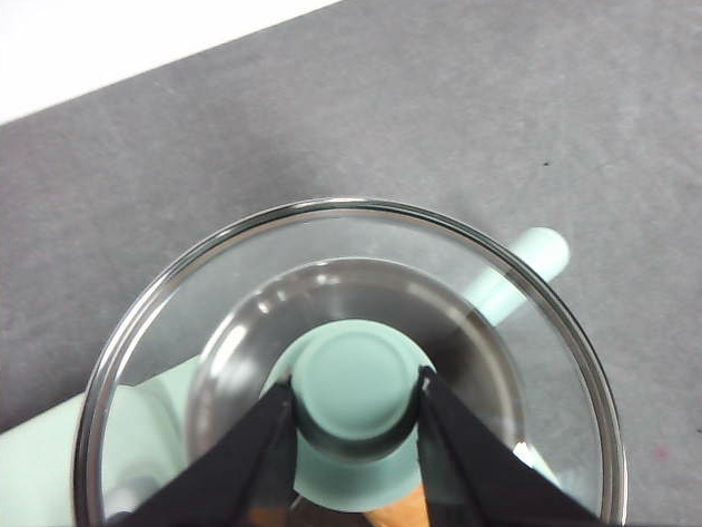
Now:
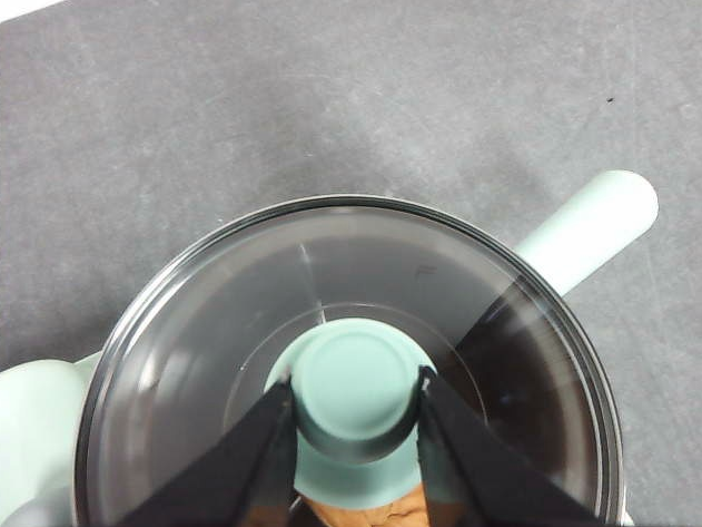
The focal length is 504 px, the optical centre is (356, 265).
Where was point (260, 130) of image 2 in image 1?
[264, 196]
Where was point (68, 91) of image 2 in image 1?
[101, 167]
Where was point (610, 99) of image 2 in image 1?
[545, 163]
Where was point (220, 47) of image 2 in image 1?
[228, 128]
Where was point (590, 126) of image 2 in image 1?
[530, 186]
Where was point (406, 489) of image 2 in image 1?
moved
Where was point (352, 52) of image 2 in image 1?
[336, 130]
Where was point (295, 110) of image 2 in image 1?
[292, 179]
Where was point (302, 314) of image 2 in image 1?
hidden
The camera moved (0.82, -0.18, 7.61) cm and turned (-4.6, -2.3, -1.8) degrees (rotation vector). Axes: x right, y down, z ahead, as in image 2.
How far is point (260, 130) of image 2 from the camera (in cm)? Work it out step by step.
Match in image 1: (264, 196)
Lens distortion: small
With the camera's turn undone = (264, 196) rotated by (4.6, 2.3, 1.8) degrees = (286, 152)
Parallax in x = 286 - 260 = 26 px
Pixels from centre = 286 - 356 = -70 px
Depth = (focal length · move right - pixels from centre · move ahead) / parallax = (504 · 0.82 - (-70) · 7.61) / 26 = (413.28 - (-532.7)) / 26 = 945.98 / 26 = 36.4 cm
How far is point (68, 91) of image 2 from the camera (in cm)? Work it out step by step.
Match in image 1: (101, 167)
Lens distortion: small
With the camera's turn undone = (101, 167) rotated by (4.6, 2.3, 1.8) degrees = (125, 119)
Parallax in x = 125 - 68 = 57 px
Pixels from centre = 125 - 356 = -231 px
Depth = (focal length · move right - pixels from centre · move ahead) / parallax = (504 · 0.82 - (-231) · 7.61) / 57 = (413.28 - (-1757.91)) / 57 = 2171.19 / 57 = 38.1 cm
